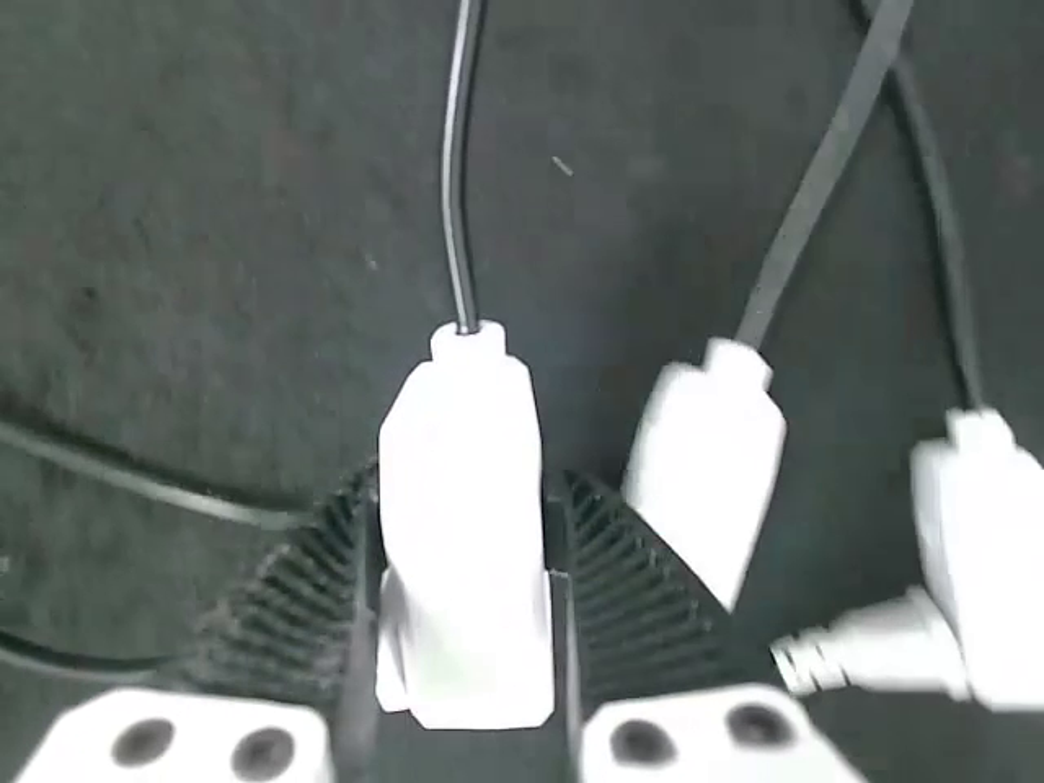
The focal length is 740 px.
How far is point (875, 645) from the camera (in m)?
0.17
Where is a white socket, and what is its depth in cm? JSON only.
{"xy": [460, 424], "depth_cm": 11.6}
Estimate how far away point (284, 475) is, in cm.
17.4
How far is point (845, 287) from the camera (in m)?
0.16
